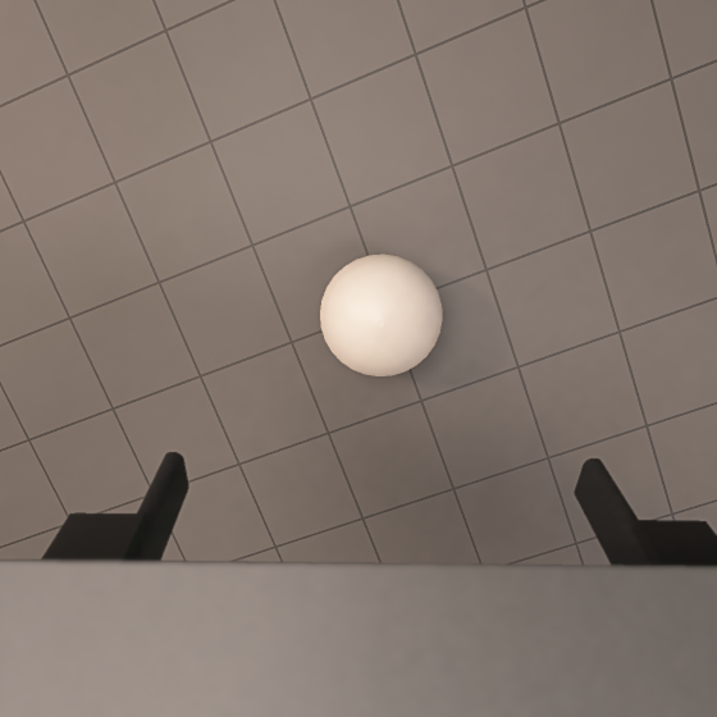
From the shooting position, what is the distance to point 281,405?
0.28 metres

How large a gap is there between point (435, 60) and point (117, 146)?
0.16 meters

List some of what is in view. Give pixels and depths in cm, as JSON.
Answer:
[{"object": "ball", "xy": [380, 315], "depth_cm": 20.8}]

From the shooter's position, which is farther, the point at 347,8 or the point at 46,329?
the point at 46,329

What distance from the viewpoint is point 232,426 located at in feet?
0.92

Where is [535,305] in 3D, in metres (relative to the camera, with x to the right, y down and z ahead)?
(0.091, -0.027, 0.260)

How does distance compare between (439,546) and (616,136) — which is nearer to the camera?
(616,136)

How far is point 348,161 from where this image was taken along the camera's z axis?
0.822ft

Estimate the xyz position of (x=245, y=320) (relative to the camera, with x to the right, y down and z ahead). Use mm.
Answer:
(-60, -20, 268)

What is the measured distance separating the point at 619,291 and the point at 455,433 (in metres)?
0.11

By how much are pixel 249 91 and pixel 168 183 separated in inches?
2.39

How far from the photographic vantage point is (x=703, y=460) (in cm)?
27.1

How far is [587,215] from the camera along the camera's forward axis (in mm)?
251

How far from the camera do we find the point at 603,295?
0.26 metres

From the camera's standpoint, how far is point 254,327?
0.881ft

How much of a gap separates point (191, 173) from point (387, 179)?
0.10m

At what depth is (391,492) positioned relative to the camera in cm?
28.3

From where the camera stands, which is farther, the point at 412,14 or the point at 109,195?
the point at 109,195
